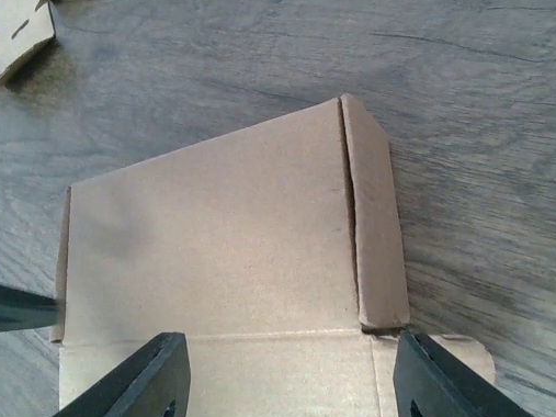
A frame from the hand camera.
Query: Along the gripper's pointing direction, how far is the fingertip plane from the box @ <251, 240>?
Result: 81 mm
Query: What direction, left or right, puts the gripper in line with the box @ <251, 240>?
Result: left
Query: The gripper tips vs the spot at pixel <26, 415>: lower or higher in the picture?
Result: higher
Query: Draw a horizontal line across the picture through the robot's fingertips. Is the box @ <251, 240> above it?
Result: yes
